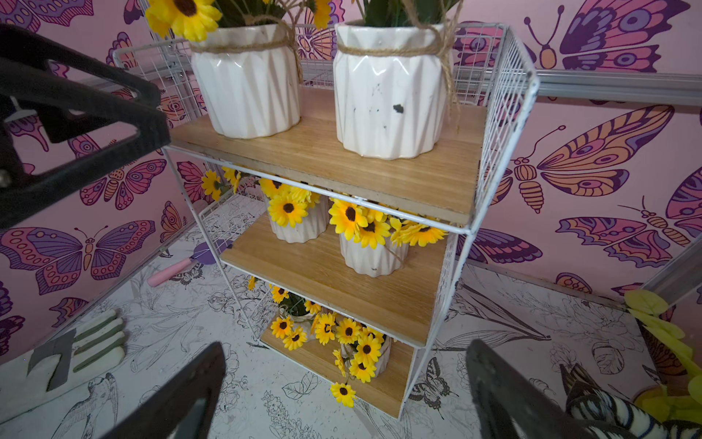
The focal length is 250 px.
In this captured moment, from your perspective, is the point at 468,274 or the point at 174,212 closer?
the point at 468,274

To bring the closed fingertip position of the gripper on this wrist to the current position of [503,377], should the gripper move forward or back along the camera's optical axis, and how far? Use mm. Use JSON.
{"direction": "back", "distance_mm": 21}

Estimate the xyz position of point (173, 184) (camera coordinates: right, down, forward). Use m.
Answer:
(-0.546, -0.092, 0.783)

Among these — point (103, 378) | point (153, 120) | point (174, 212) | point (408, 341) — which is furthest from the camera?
point (174, 212)

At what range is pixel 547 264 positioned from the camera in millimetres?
575

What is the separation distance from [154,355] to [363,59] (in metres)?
0.637

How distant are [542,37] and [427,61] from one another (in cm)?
36.8

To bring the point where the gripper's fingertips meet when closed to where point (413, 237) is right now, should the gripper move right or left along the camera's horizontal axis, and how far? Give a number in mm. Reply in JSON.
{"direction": "right", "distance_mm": 57}

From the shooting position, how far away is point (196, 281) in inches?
24.72

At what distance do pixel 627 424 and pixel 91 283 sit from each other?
0.998m

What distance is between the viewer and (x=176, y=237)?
77.2 cm

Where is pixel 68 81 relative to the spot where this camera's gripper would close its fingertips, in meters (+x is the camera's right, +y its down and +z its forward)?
(-0.114, -0.102, 0.005)

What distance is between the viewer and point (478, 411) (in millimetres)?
88

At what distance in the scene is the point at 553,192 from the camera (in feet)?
1.600

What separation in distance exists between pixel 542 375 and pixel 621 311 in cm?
25.3

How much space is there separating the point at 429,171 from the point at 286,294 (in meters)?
0.336

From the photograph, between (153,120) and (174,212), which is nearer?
(153,120)

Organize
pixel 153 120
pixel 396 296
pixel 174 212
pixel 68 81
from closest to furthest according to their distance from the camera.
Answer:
pixel 68 81 → pixel 153 120 → pixel 396 296 → pixel 174 212

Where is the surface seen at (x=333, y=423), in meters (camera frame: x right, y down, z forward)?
(-0.019, 0.322, 0.409)

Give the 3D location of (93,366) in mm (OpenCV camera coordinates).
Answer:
(-493, 275, 481)

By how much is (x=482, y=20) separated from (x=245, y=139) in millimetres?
417

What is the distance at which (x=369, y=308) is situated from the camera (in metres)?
0.278

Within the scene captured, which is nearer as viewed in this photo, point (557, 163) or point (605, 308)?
point (557, 163)

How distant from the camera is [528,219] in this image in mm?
537

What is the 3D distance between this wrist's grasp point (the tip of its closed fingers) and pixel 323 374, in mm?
422

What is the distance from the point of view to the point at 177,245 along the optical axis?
724 millimetres

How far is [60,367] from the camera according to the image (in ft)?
1.593
